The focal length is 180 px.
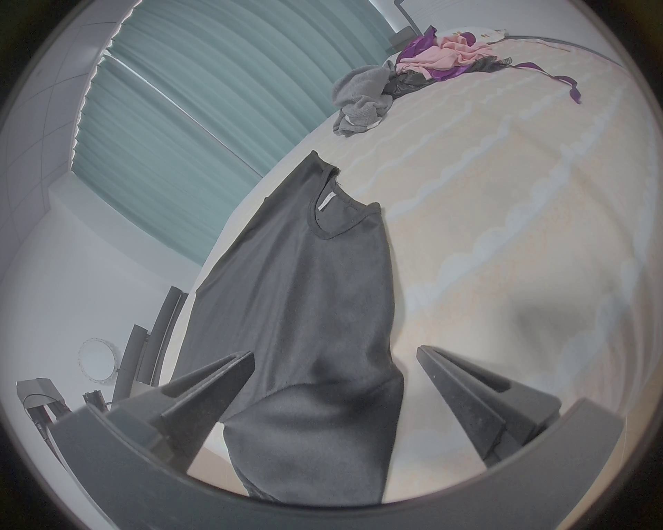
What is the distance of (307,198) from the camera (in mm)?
270

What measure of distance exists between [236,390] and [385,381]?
2.97 inches

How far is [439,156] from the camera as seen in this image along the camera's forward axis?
0.145 m

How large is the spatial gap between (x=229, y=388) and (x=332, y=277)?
0.359 feet

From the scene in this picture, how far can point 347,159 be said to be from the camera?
0.280 m

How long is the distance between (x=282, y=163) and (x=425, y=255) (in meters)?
0.991

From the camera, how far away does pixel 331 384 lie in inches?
3.76

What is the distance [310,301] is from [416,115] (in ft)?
1.055

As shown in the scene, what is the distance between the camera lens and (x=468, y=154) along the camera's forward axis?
122 millimetres

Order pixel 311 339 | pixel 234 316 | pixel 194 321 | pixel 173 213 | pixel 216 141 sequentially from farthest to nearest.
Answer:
pixel 173 213 → pixel 216 141 → pixel 194 321 → pixel 234 316 → pixel 311 339

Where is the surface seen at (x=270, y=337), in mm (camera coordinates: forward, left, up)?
(158, 57, -69)

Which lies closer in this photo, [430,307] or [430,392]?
[430,392]

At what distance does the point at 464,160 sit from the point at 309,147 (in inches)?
26.24

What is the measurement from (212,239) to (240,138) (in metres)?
1.326

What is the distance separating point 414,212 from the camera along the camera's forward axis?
0.135m

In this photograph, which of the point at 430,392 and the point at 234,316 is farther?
the point at 234,316

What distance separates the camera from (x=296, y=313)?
0.155 metres

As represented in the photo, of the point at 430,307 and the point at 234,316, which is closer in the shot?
the point at 430,307

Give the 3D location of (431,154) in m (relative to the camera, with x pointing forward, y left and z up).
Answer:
(0.155, -0.106, 0.117)

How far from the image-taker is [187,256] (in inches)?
85.64

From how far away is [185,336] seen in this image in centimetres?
41.6

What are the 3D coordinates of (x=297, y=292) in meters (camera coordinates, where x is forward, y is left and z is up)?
(0.171, 0.033, -0.026)

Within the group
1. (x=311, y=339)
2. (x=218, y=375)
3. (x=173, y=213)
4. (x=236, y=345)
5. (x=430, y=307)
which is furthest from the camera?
(x=173, y=213)
